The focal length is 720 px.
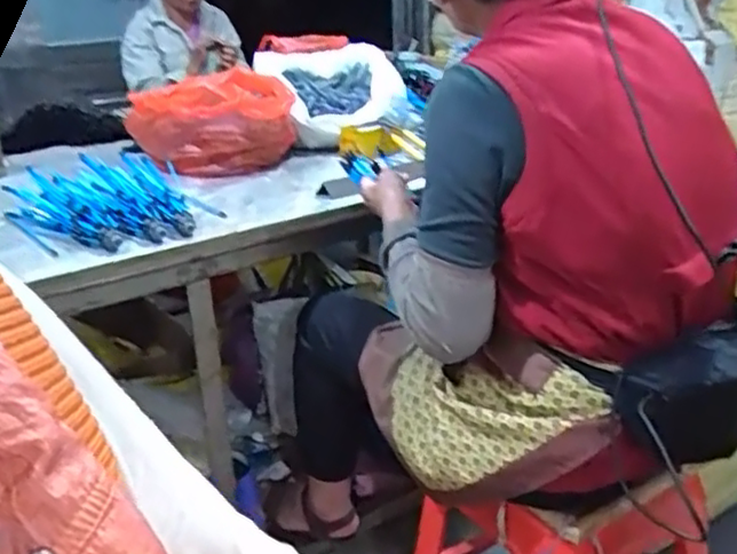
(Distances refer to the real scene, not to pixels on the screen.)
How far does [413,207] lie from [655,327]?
370mm

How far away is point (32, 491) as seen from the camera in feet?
0.597

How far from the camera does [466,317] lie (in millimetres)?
774

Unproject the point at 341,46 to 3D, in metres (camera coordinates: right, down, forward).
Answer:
(-0.061, -0.526, 1.642)

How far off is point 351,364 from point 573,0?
0.565m

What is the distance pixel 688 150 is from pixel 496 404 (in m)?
0.363

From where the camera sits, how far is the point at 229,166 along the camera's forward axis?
1.318m

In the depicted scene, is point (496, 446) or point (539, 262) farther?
point (496, 446)

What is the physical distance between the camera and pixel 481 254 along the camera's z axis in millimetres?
758

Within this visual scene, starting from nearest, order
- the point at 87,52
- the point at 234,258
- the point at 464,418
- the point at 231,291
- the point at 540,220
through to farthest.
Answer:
the point at 540,220 < the point at 464,418 < the point at 234,258 < the point at 231,291 < the point at 87,52

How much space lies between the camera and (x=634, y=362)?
765 mm

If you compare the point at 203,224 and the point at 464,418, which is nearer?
the point at 464,418

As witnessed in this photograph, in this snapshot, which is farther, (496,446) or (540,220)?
(496,446)

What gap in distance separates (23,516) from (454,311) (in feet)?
2.041

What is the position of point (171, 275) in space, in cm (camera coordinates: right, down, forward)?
(-27.8, -0.2, 101.2)

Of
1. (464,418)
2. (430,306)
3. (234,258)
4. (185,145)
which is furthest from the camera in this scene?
(185,145)

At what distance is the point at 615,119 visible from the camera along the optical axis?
0.716 metres

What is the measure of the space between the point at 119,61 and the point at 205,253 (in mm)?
1440

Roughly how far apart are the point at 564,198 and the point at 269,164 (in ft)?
2.462

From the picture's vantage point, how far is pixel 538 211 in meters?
0.706

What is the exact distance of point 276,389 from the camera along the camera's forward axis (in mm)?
1446

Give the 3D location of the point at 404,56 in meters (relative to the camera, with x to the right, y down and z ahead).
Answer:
(0.102, -0.626, 2.044)

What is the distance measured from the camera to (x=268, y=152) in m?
1.337
